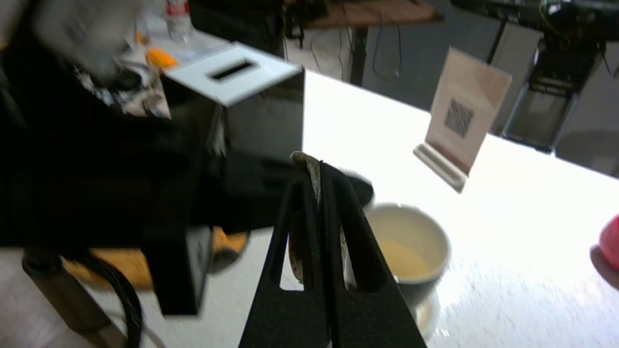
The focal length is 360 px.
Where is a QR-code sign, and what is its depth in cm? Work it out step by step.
Position in the image: (460, 116)
Edges: (454, 131), (463, 105)
Span in the image = √((463 − 454)² + (131 − 105)²) = 28 px
Physical span ≈ 3.8 cm
Distance = focal length × physical span ÷ span in the image = 360 × 3.8 ÷ 28 = 48.9 cm
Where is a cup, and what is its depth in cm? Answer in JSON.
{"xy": [410, 236], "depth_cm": 35.3}
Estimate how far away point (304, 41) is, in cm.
143.4
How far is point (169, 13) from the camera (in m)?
0.998
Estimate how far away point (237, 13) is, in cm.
108.6
